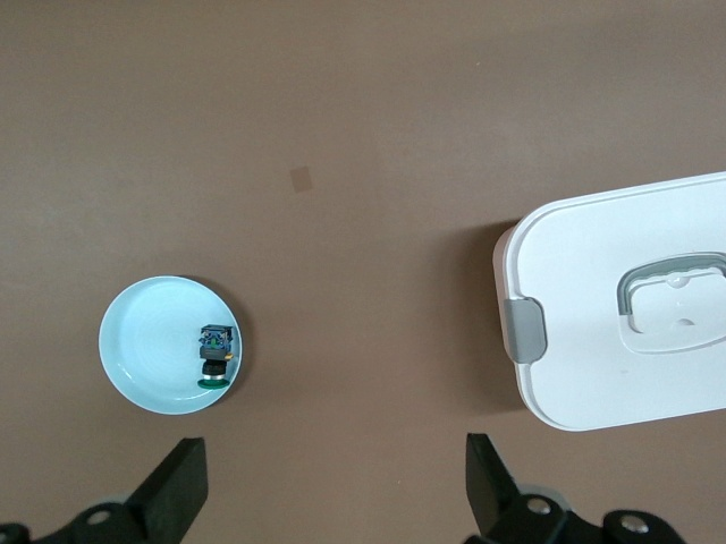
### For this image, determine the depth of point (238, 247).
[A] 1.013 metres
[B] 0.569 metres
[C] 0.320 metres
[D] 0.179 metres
[B]

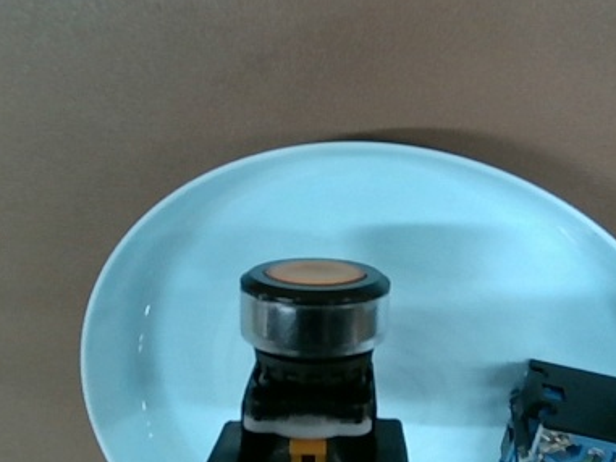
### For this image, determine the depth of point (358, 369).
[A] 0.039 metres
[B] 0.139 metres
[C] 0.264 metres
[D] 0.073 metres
[B]

